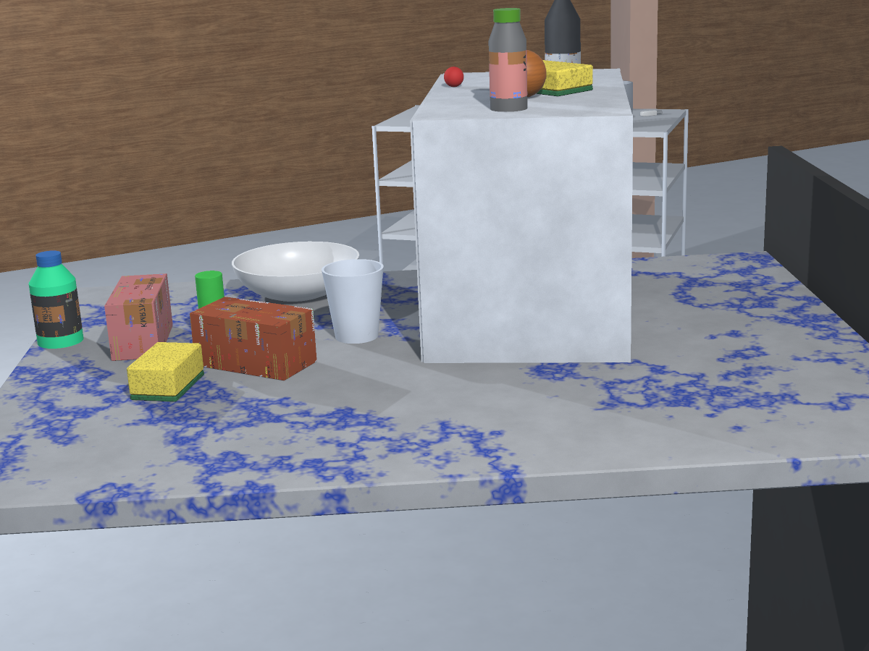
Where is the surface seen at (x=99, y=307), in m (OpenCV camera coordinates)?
(-0.461, -0.025, 1.764)

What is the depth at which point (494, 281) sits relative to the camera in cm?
146.3

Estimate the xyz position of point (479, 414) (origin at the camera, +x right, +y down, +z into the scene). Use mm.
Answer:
(47, 94, 1352)

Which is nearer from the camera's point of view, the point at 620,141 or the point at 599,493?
the point at 599,493

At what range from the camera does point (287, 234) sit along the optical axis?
4980 millimetres

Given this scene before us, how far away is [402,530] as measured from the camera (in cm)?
264.4

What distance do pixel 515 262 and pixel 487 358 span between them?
0.397 ft

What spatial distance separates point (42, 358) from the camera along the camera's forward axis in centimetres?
157.4

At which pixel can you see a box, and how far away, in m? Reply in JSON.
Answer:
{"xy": [137, 315], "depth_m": 1.538}

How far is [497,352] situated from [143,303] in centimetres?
42.8

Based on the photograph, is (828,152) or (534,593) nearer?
(534,593)

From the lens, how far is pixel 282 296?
5.646 feet

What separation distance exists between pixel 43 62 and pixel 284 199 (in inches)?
41.03

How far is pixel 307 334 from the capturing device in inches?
58.96

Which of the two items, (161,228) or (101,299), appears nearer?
(101,299)

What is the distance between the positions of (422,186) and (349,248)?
1.299 ft

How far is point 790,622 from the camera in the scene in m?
1.87

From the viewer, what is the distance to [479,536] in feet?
8.55
